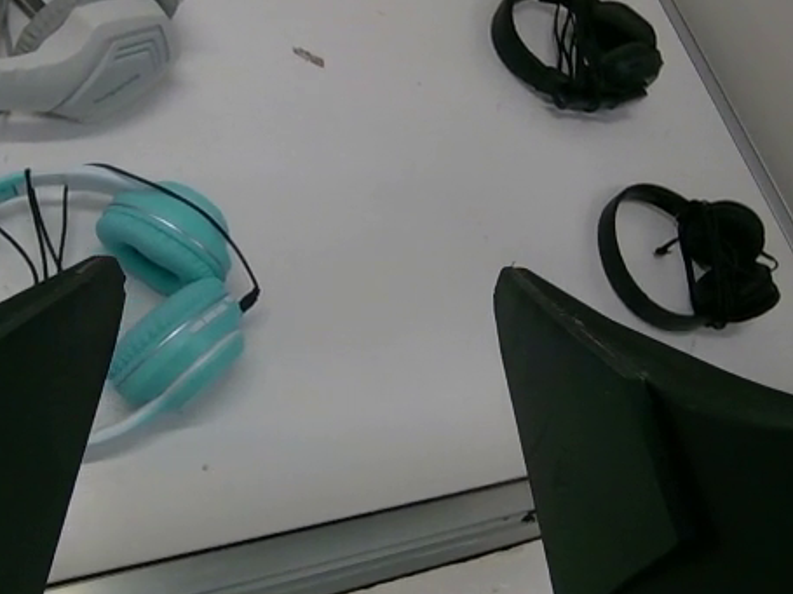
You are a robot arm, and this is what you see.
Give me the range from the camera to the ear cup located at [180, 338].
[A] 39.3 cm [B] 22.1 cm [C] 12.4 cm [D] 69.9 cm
A
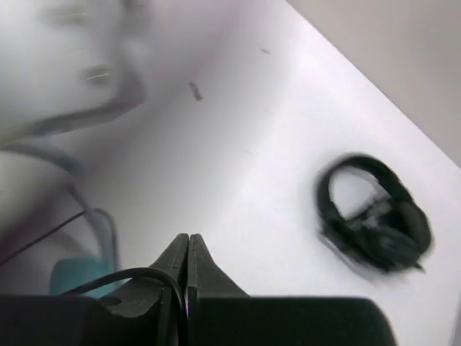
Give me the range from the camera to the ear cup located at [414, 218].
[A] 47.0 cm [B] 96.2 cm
A
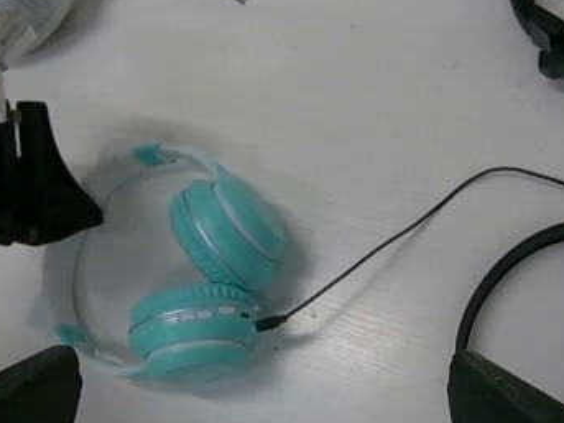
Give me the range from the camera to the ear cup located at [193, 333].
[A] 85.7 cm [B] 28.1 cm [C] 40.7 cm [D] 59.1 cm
C
